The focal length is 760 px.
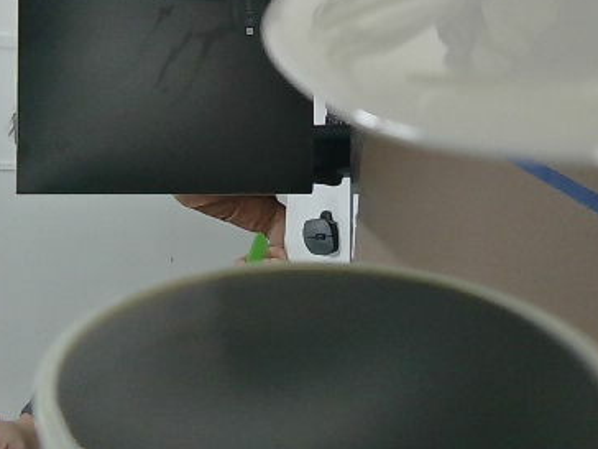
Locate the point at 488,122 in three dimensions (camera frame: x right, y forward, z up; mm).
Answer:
(31, 126, 17)

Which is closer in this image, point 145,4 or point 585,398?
point 585,398

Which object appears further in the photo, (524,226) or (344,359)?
(524,226)

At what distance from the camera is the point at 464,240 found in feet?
1.88

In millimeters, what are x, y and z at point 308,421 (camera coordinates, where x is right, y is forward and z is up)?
(2, 153, -39)

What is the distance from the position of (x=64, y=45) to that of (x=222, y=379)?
0.68m

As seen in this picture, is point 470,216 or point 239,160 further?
point 239,160

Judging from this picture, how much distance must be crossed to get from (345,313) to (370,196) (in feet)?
2.00

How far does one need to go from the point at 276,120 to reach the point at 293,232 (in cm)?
66.7

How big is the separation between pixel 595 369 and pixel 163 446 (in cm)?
7.9

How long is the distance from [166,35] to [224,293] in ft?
2.25

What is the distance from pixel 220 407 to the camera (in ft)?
0.50

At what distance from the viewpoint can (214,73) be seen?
80.6cm

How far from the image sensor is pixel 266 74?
824 mm

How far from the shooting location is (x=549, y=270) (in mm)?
465

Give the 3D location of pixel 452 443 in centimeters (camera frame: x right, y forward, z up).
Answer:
(2.9, 14.8, -4.1)

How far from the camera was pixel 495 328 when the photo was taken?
14.6 centimetres

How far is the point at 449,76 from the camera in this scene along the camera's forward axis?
0.463ft

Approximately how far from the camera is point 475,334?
14.7 cm

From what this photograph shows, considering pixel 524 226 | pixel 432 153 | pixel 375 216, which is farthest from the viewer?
pixel 375 216

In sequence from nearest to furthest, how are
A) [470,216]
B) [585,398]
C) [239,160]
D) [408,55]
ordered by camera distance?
[585,398], [408,55], [470,216], [239,160]

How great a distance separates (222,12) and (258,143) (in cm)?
14.8

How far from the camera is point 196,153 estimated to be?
80.3cm
